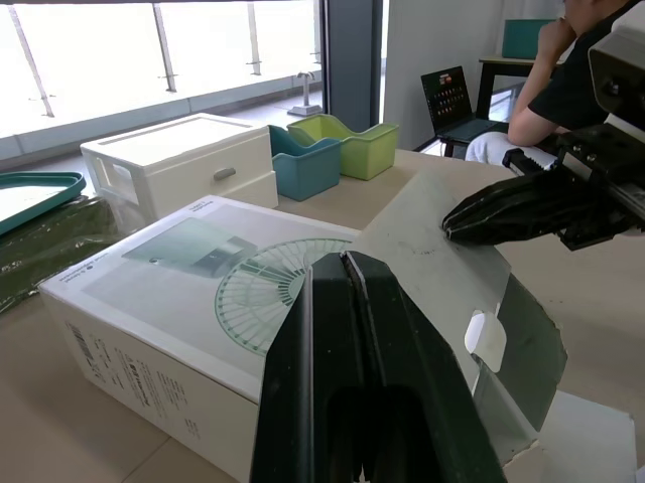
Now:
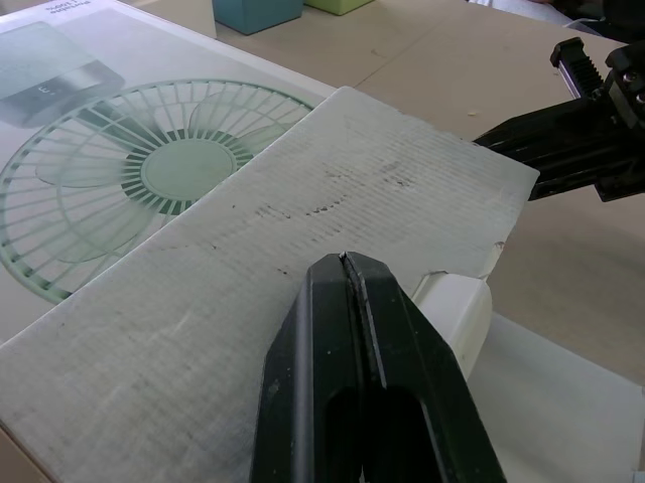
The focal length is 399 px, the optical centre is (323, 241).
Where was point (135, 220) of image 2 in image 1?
hidden
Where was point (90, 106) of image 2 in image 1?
[244, 262]
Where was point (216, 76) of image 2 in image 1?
[308, 236]
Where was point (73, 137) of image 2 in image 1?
[243, 280]
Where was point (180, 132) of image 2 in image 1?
[301, 270]
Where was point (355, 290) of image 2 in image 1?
on the gripper
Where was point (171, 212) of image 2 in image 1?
hidden
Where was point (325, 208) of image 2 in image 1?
hidden
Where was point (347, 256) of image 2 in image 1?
on the gripper
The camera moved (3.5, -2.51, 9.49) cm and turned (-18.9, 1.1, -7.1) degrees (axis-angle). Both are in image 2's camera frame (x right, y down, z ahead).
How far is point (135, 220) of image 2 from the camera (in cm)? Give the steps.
Match in image 1: hidden, so can't triangulate
Estimated depth ≈ 11.2 cm
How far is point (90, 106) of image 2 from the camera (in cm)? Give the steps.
Match in image 1: (244, 262)
Lens distortion: small
Without the rotation = (244, 262) rotated by (18.9, -1.1, 7.1) degrees = (239, 116)
Parallax in x = 239 − 90 = 149 px
Pixels from centre = 239 − 323 = -84 px
Depth = (focal length × move right − pixels from centre × move ahead) / parallax = (399 × 3.5 − (-84) × 9.49) / 149 = (1396.5 − (-797.16)) / 149 = 2193.66 / 149 = 14.7 cm
